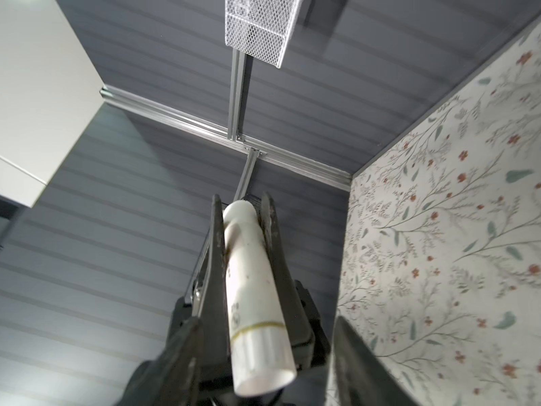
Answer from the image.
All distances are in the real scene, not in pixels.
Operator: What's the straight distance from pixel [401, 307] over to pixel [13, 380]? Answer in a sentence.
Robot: The real-world distance between pixel [401, 307] and pixel [13, 380] is approximately 88.1 centimetres.
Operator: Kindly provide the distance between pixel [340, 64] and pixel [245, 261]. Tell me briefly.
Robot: The distance of pixel [340, 64] from pixel [245, 261] is about 54.2 centimetres.
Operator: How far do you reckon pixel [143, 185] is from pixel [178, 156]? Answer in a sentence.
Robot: In the real scene, pixel [143, 185] and pixel [178, 156] are separated by 14.7 centimetres, point to point.
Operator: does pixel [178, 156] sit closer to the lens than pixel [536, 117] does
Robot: no
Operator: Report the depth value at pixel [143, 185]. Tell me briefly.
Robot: The photo places pixel [143, 185] at a depth of 73.3 centimetres.
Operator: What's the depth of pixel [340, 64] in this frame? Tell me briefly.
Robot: Measured from the camera, pixel [340, 64] is 51.3 centimetres away.
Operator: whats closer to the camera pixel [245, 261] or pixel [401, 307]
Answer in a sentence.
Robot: Measured from the camera, the closer of pixel [245, 261] and pixel [401, 307] is pixel [245, 261].
